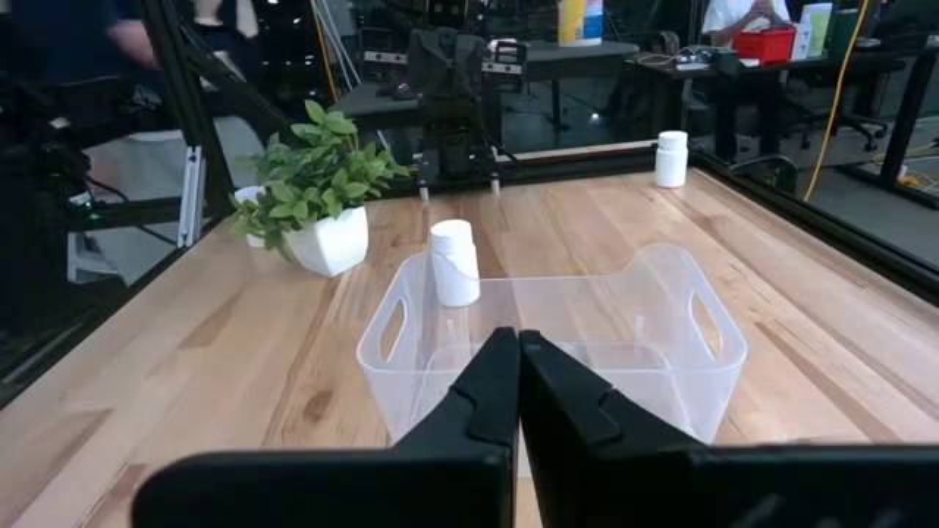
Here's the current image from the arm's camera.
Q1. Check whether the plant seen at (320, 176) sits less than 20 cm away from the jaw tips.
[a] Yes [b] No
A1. [b]

